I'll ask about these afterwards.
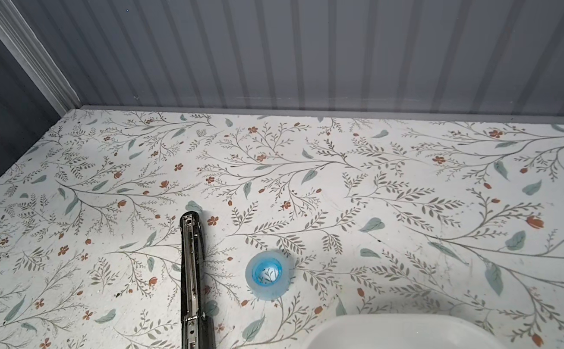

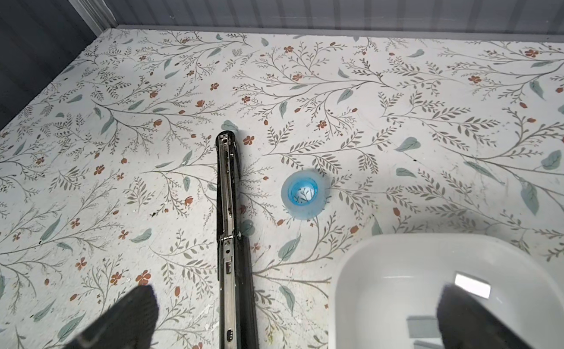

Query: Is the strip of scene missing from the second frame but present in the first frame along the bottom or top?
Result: Top.
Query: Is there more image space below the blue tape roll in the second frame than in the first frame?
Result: Yes.
